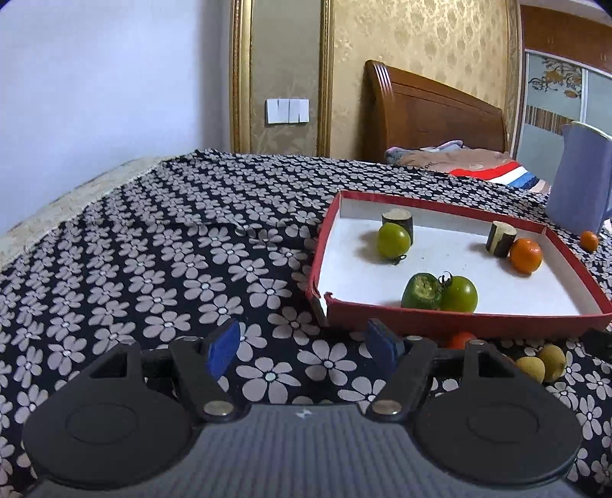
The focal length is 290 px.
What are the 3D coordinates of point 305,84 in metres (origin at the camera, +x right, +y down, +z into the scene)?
(0.008, -0.632, 0.932)

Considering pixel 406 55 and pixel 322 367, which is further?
pixel 406 55

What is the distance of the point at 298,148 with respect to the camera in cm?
104.6

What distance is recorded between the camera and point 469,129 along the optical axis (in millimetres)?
1548

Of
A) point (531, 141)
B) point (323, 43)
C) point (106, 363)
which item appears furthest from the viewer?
point (531, 141)

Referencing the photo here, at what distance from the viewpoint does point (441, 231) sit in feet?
1.094

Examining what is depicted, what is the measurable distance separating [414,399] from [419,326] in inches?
5.30

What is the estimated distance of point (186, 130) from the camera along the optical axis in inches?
34.18

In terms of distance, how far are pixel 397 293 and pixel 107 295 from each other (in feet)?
0.861

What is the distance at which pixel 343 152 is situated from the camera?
121.1 cm

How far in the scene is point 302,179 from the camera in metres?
0.506

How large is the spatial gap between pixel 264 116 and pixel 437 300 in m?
0.915

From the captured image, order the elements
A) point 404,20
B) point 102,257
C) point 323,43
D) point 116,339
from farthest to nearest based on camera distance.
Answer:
point 404,20
point 323,43
point 102,257
point 116,339

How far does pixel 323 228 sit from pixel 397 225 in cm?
7.7

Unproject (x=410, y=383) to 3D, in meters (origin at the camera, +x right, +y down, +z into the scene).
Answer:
(0.029, 0.035, 0.069)

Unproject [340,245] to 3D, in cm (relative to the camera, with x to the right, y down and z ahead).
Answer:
(3.9, -0.9, 29.7)

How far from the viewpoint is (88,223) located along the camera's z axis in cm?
33.3

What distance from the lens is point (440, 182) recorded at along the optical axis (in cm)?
53.8

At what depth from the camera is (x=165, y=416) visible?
53mm

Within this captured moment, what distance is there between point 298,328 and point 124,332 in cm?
13.2

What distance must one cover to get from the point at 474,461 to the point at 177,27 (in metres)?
1.106

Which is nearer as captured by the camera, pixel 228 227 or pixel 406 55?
pixel 228 227

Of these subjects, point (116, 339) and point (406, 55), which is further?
point (406, 55)
